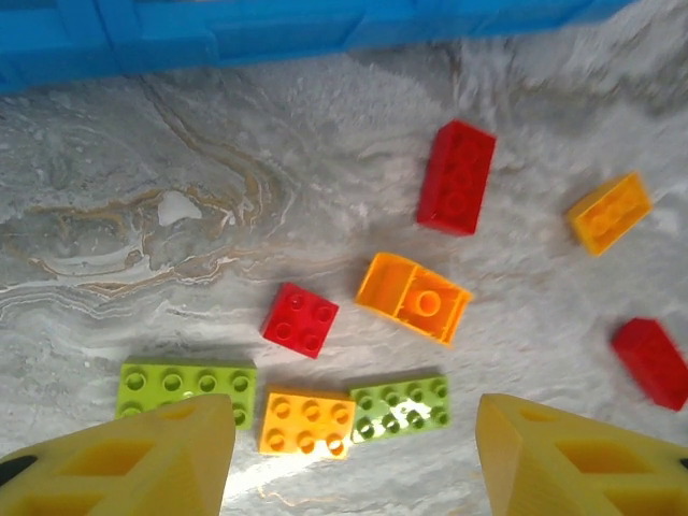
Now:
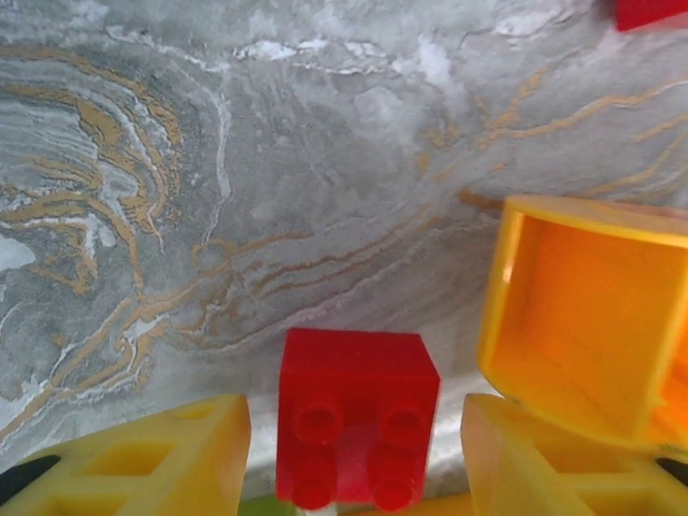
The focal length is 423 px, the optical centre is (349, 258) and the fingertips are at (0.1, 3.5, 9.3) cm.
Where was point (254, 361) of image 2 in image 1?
[262, 291]
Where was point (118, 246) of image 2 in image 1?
[234, 225]
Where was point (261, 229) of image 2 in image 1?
[288, 240]
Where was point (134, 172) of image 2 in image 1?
[254, 203]
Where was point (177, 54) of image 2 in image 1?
[287, 175]
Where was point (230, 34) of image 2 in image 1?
[305, 177]
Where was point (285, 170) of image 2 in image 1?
[304, 224]
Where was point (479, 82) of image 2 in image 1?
[375, 221]
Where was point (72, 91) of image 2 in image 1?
[248, 171]
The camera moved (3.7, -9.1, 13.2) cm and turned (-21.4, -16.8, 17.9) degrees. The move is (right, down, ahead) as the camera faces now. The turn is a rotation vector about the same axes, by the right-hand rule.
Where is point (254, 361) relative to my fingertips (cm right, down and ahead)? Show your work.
Match in image 1: (262, 291)
Lens distortion: small
Corrected for the turn = (262, 291) rotated by (21.4, 16.8, -17.9) degrees = (375, 138)
Parallax in y = 138 - 361 = -223 px
Pixels from centre = 138 - 258 = -120 px
Depth = (focal length × move down - pixels from centre × move ahead) / parallax = (423 × (-9.1) - (-120) × 13.2) / (-223) = (-3849.3 - (-1584)) / (-223) = -2265.3 / (-223) = 10.2 cm
Right of the camera = (x - centre x) × depth / focal length = (254 - 349) × 10.2 / 423 = -2.3 cm
Down from the camera = (y - centre y) × depth / focal length = (361 - 258) × 10.2 / 423 = 2.5 cm
From the fingertips = (right, down, depth) - fingertips = (-2.3, 2.5, 10.2) - (0.1, 3.5, 9.3) = (-2.4, -1.0, 0.9) cm
Between the fingers? maybe
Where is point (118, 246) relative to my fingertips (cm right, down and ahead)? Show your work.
Match in image 1: (234, 225)
Lens distortion: small
Corrected for the turn = (234, 225) rotated by (21.4, 16.8, -17.9) degrees = (325, 81)
Parallax in x = 325 - 118 = 207 px
Pixels from centre = 325 - 349 = -24 px
Depth = (focal length × move right - pixels from centre × move ahead) / parallax = (423 × 3.7 - (-24) × 13.2) / 207 = (1565.1 - (-316.8)) / 207 = 1881.9 / 207 = 9.1 cm
Right of the camera = (x - centre x) × depth / focal length = (118 - 349) × 9.1 / 423 = -5.0 cm
Down from the camera = (y - centre y) × depth / focal length = (246 - 258) × 9.1 / 423 = -0.3 cm
From the fingertips = (right, down, depth) - fingertips = (-5.0, -0.3, 9.1) - (0.1, 3.5, 9.3) = (-5.1, -3.8, -0.2) cm
Between the fingers? no
